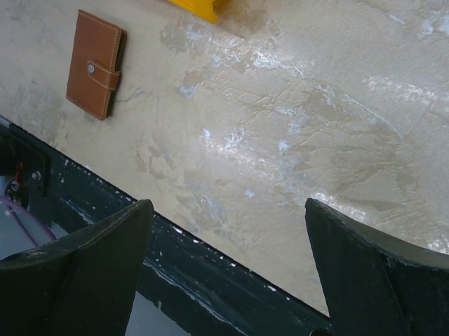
What's the approach distance from the fingertips to the yellow bin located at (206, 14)?
Answer:
140mm
The yellow bin, left of the hand or right of it?
Answer:
left
